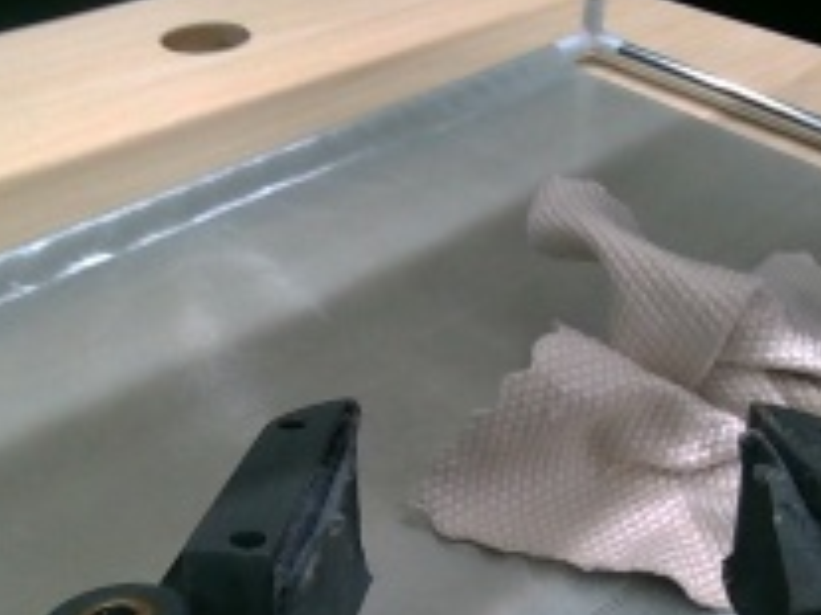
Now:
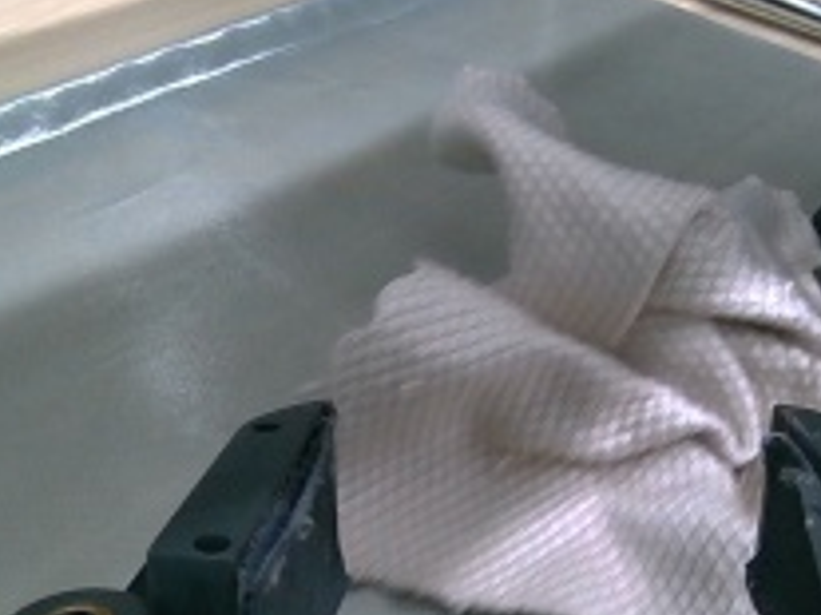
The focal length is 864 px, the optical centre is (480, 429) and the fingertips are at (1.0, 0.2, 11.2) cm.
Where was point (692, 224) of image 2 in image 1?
[750, 301]
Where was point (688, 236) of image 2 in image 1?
[747, 310]
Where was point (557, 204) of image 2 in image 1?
[648, 286]
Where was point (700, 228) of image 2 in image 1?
[755, 304]
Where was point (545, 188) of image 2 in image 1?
[637, 273]
